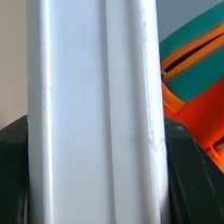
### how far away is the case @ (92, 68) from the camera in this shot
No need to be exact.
4 in

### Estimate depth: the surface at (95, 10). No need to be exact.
4 in

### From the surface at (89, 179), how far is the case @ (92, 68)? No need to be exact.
1 in

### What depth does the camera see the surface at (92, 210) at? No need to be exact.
3 in

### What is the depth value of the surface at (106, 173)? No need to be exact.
3 in

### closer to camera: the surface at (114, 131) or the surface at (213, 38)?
the surface at (114, 131)

